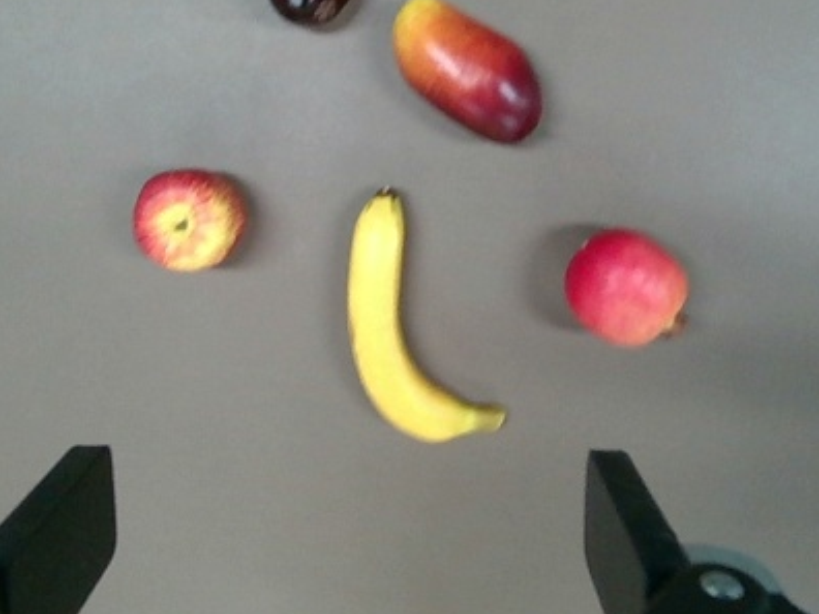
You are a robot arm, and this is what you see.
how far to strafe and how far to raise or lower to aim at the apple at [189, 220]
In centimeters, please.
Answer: The move is 13.1 centimetres to the left and 0.9 centimetres up.
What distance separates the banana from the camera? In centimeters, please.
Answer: About 56.5 centimetres.
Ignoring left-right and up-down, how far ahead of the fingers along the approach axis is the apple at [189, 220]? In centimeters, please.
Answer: About 37.3 centimetres.
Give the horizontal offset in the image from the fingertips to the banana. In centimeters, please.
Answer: My estimate is 1.3 centimetres to the right.
